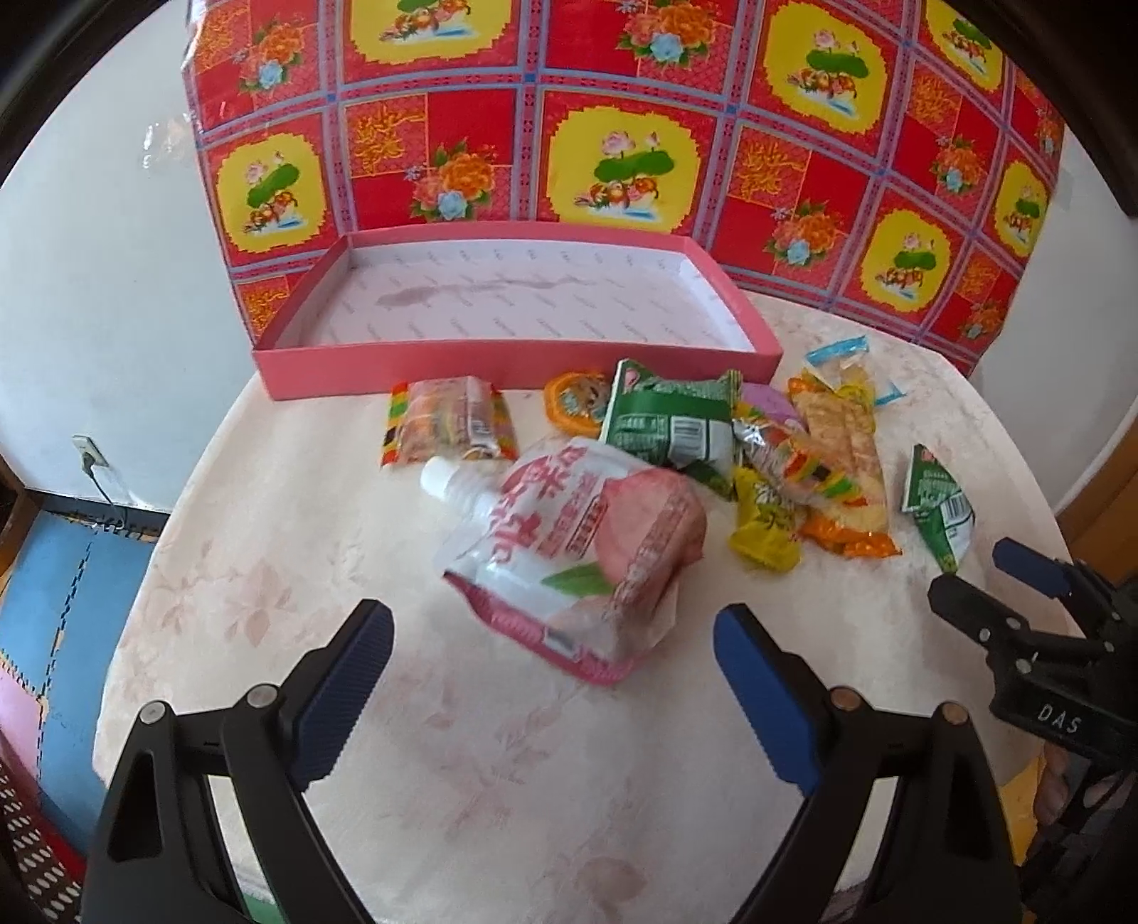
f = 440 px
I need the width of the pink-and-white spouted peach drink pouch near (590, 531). approx. 5.7 cm
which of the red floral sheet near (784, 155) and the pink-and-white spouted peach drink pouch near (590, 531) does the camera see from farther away the red floral sheet
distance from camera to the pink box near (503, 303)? approx. 26.3 cm
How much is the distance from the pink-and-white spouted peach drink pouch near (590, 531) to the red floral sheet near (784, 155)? approx. 33.7 cm
